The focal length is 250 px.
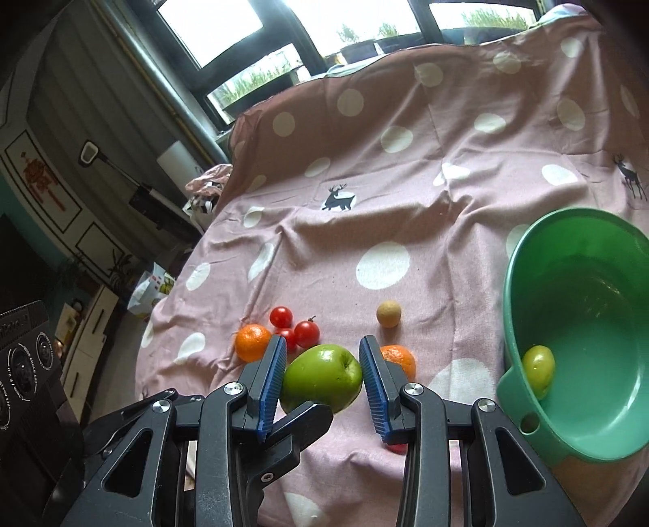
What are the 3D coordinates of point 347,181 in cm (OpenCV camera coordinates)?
(4.5, -18.7, 45.4)

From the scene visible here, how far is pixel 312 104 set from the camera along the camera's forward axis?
514 millimetres

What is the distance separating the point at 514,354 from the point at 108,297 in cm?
231.3

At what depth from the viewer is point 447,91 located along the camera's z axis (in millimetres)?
371

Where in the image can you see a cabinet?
[92, 343]

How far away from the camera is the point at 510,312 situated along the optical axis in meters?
0.125

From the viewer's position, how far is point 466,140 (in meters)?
0.348

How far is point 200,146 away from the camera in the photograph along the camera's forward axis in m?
1.049

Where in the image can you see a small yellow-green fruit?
[537,366]

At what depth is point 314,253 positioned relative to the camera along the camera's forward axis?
1.181 feet

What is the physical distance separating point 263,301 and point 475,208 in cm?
29.5

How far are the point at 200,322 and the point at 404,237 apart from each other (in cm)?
34.8

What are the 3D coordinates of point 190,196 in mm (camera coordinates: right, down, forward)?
(-461, -286, 747)

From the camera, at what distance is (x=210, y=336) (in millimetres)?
359

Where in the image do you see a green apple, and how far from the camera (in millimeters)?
(322, 377), 103 millimeters

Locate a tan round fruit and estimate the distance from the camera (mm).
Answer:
[389,312], 234 mm

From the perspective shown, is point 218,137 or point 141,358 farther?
point 218,137

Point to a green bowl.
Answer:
(527, 388)

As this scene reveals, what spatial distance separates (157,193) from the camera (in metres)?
1.137

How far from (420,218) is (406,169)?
0.159 m

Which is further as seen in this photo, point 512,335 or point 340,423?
point 340,423

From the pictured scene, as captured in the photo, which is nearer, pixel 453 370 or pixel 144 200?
pixel 453 370

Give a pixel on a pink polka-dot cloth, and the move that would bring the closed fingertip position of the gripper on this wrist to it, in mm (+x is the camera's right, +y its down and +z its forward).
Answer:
(405, 182), offset (135, -195, 248)
